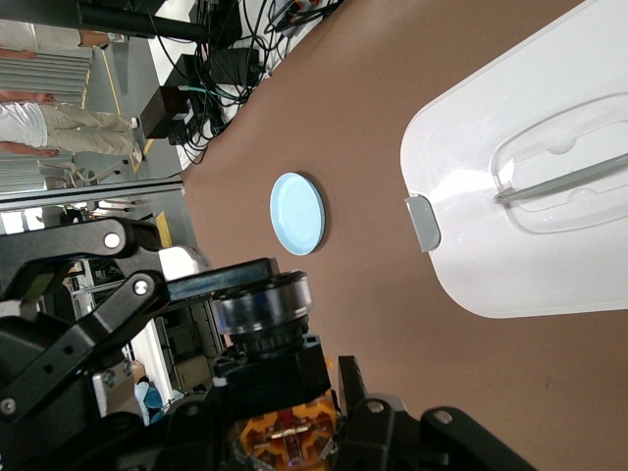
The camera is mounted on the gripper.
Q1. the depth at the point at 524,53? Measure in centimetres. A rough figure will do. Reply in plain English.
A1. The distance from the camera to the point at 524,53 is 33 cm.

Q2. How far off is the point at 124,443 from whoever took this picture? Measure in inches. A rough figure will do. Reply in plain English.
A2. The point at 124,443 is at a depth of 4 in.

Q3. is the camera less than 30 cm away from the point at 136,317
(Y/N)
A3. Y

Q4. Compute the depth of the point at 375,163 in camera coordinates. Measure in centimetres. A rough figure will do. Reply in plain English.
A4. The point at 375,163 appears at a camera distance of 67 cm.

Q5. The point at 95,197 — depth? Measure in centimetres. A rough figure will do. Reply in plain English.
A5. The point at 95,197 has a depth from the camera of 117 cm.

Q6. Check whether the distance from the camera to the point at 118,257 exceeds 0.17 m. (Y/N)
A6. N

